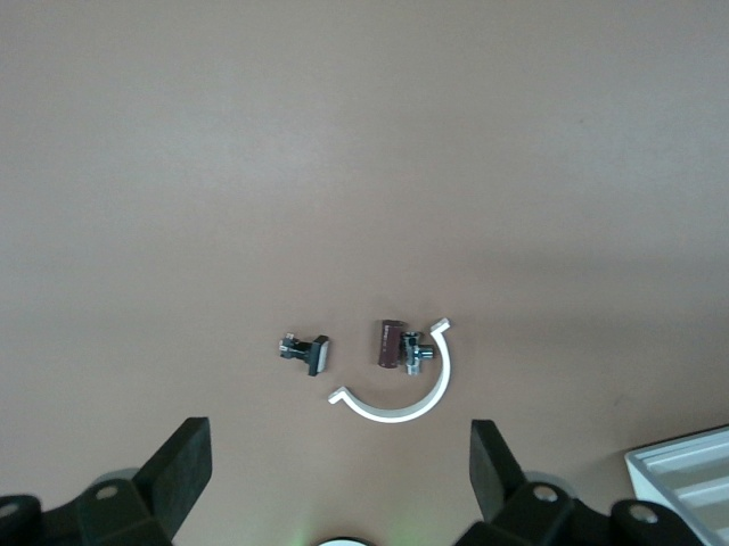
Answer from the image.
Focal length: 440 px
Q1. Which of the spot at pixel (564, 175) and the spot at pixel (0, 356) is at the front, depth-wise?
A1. The nearer one is the spot at pixel (564, 175).

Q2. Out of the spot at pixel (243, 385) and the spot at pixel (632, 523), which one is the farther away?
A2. That would be the spot at pixel (243, 385).

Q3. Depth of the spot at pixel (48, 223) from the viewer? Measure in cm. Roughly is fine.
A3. It's roughly 61 centimeters from the lens.

